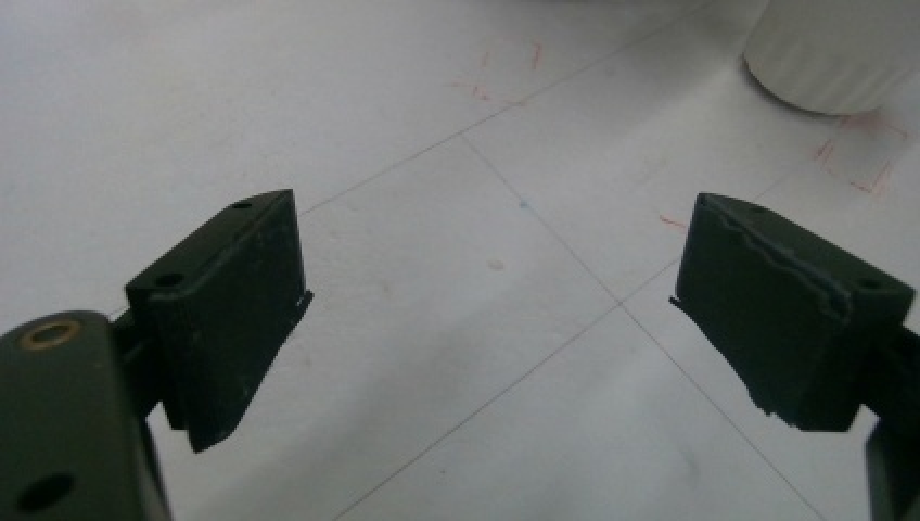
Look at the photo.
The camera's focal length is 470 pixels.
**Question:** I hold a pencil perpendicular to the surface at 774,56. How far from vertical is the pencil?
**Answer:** 86 degrees.

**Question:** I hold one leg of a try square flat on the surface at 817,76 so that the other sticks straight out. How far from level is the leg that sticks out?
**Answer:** 4 degrees.

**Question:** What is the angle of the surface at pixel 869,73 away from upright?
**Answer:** 3 degrees.

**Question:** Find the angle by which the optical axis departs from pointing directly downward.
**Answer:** 29 degrees.

